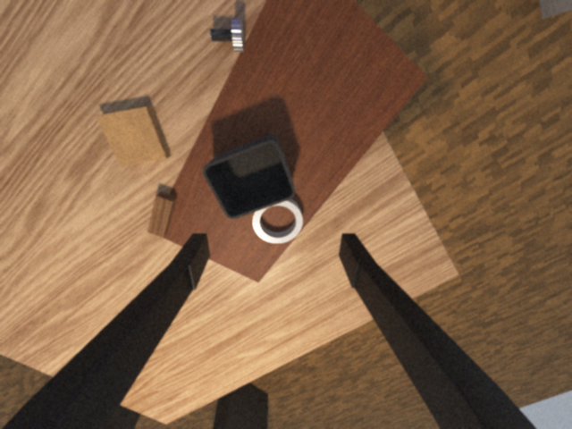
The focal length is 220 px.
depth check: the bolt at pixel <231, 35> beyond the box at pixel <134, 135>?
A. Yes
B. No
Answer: B
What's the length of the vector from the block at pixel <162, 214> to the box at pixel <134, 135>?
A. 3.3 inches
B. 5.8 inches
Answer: B
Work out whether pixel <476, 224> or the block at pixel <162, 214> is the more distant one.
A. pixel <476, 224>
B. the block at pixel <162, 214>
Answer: A
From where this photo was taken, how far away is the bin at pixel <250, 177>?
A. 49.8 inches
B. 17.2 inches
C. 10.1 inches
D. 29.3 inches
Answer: B
